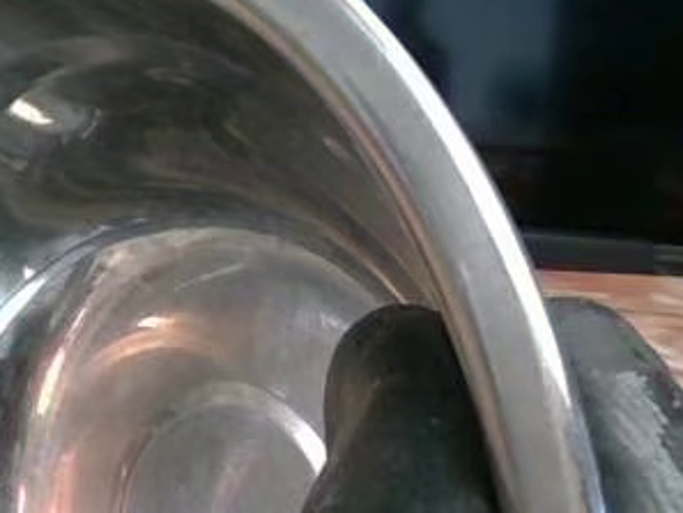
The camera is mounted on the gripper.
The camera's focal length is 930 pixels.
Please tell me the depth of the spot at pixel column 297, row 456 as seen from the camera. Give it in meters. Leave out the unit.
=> 0.128
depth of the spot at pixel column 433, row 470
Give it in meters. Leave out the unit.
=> 0.060
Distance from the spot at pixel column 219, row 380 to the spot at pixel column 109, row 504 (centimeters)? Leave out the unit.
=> 3.0
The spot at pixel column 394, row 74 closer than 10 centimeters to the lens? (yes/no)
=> yes
